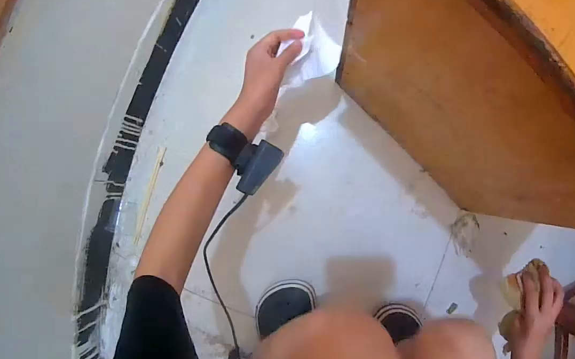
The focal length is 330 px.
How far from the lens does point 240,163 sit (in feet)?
1.316

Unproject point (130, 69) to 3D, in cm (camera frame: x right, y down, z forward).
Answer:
(-30.4, -19.7, 54.5)

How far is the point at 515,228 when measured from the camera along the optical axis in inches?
22.70

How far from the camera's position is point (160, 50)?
61.6cm

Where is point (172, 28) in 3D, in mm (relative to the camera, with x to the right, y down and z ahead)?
(-257, -313, 620)

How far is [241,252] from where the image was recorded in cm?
63.4

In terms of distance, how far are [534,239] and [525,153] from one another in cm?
48.1

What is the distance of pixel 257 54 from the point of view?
411mm

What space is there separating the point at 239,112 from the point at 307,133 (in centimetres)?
25.4

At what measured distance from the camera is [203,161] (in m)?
0.375

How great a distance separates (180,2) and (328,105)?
0.387 meters

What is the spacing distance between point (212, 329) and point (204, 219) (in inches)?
15.56

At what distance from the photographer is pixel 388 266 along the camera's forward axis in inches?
24.35

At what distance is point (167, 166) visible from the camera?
25.88 inches

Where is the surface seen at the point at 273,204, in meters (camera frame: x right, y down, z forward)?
(-0.027, 0.048, 0.634)

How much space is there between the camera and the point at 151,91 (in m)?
0.655

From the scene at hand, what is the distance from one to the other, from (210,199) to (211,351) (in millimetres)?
459
